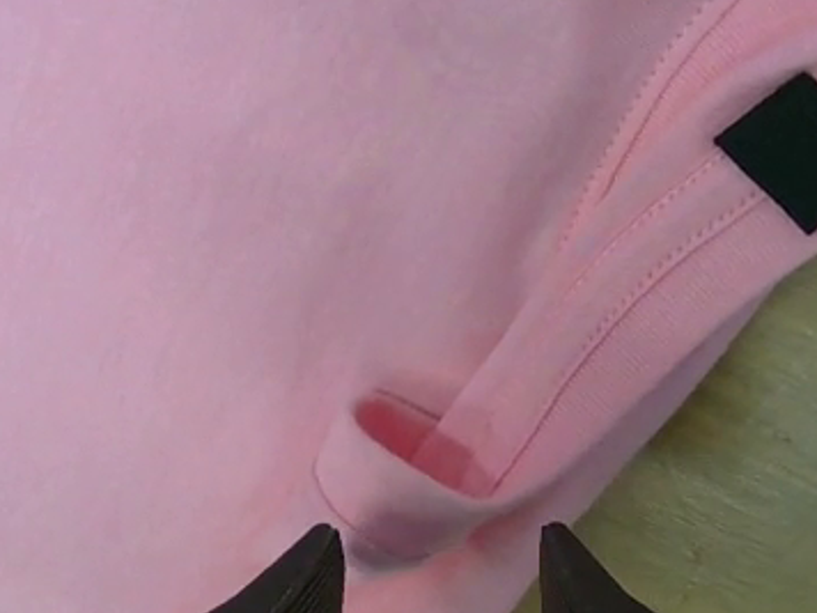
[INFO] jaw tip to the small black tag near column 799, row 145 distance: 3 in
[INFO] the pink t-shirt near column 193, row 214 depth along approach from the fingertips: 2 in
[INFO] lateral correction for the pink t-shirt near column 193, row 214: left
